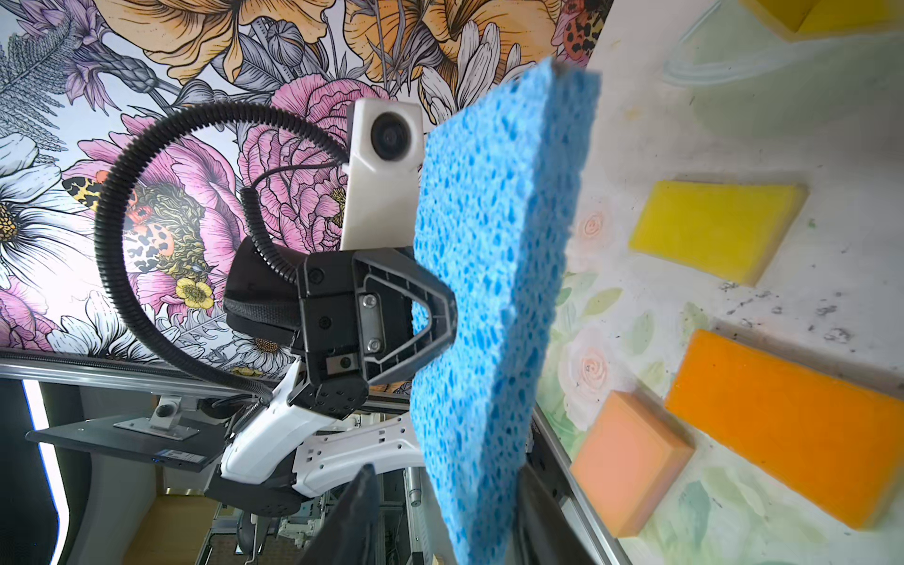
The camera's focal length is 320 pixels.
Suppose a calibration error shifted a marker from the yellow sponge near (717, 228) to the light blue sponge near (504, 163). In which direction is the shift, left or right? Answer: left
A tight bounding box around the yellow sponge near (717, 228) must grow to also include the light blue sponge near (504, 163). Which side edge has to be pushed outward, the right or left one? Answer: left
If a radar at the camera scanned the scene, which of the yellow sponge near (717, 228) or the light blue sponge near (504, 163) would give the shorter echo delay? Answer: the light blue sponge
